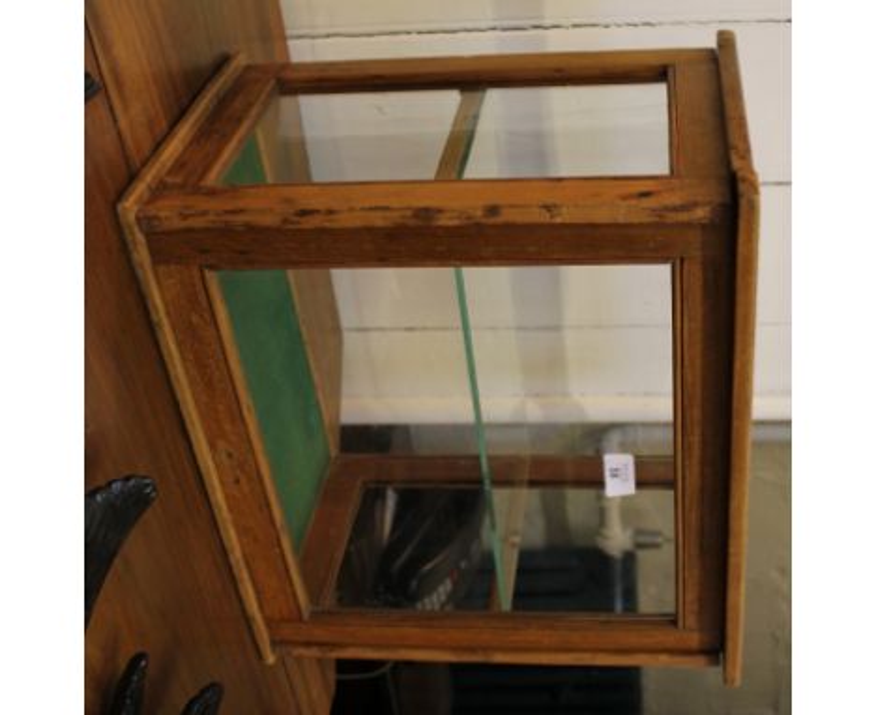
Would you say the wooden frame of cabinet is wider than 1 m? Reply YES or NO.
NO
